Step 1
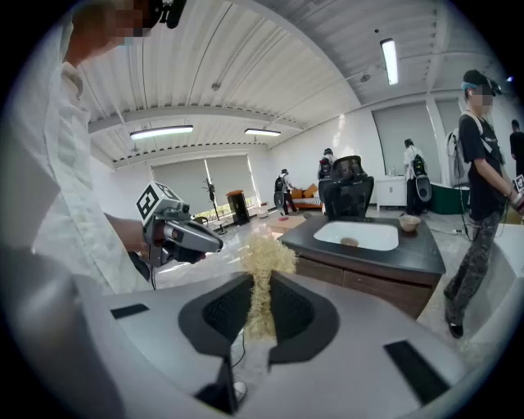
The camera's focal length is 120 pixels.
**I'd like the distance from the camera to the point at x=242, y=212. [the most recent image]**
The camera sees the point at x=242, y=212 at a depth of 413 cm.

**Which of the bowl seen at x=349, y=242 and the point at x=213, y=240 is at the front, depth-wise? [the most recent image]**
Comparing the bowl seen at x=349, y=242 and the point at x=213, y=240, the smaller distance from the camera belongs to the point at x=213, y=240.

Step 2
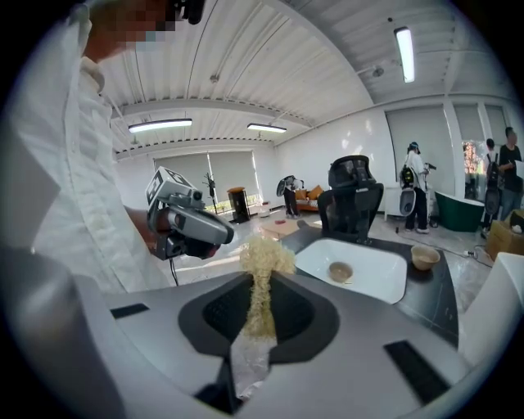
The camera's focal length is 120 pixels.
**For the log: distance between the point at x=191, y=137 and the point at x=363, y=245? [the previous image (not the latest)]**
The distance from the point at x=191, y=137 to the point at x=363, y=245 is 405 cm.

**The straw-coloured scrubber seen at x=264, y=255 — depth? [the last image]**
The straw-coloured scrubber seen at x=264, y=255 has a depth from the camera of 10 cm.

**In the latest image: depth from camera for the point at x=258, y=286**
Seen from the camera, the point at x=258, y=286 lies at a depth of 10 cm.

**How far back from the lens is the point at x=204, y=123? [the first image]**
The z-distance from the camera to the point at x=204, y=123 is 238 cm.

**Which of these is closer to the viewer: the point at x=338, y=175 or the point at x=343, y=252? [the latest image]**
Between the point at x=338, y=175 and the point at x=343, y=252, the one more in the foreground is the point at x=343, y=252.

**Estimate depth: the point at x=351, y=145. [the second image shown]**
Seen from the camera, the point at x=351, y=145 lies at a depth of 270 cm.

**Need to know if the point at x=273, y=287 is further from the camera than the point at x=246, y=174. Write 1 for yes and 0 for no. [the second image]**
0

